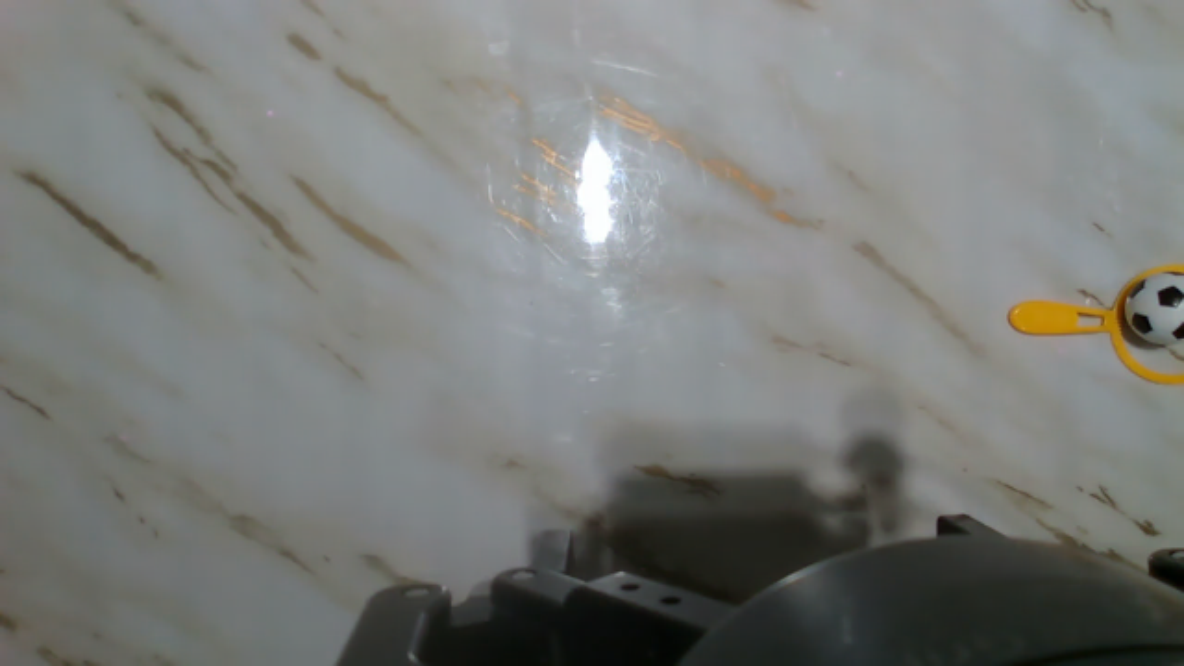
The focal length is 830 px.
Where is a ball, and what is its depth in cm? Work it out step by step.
Location: (1153, 308)
Opposite edges: (1154, 276), (1154, 343)
Span in the image = 343 - 276 = 67 px
Actual span ≈ 3.2 cm
Distance from the camera = focal length × actual span / span in the image = 830 × 3.2 / 67 = 39.6 cm
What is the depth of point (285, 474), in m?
0.424
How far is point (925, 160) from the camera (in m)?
0.423
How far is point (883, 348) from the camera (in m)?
0.425
